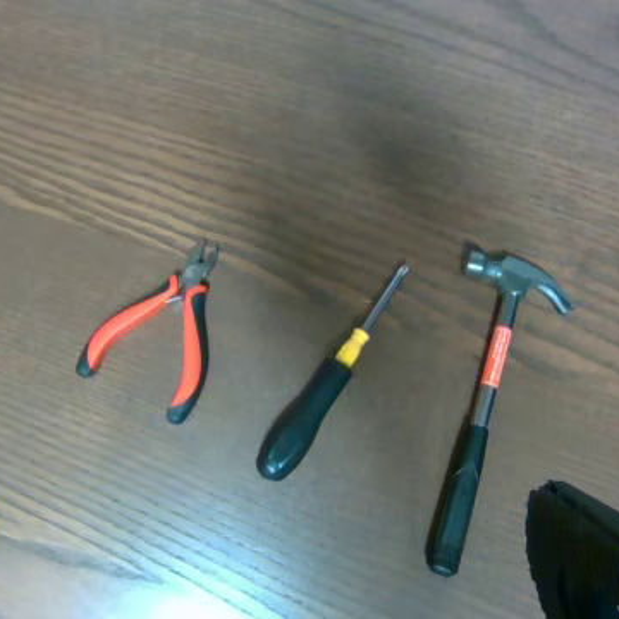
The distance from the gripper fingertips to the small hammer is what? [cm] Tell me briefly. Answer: Around 28.8 cm, I'd say.
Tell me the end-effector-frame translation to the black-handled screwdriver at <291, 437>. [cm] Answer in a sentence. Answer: Go 1.9 cm to the right, 13.0 cm down and 17.9 cm forward.
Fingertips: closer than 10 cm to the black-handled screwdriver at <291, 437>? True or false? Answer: false
